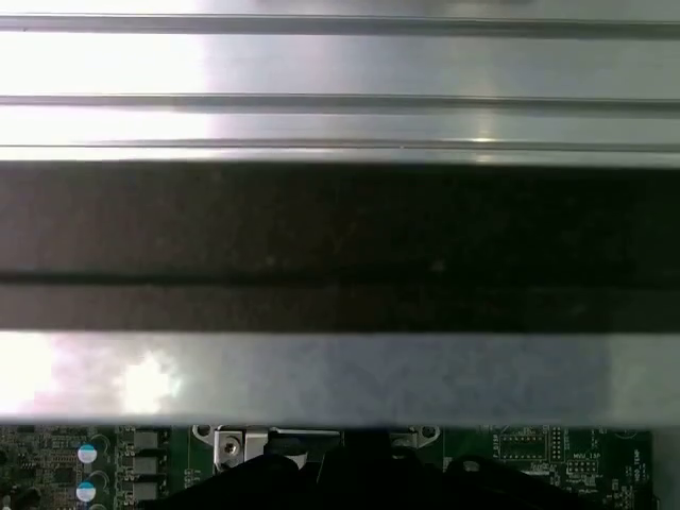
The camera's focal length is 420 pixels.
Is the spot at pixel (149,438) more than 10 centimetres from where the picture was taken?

Yes.

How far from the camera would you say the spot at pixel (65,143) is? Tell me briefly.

20.7 centimetres from the camera.

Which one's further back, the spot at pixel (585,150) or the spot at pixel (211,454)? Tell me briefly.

Looks like the spot at pixel (585,150).

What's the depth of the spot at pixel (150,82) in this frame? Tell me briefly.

About 20.5 centimetres from the camera.

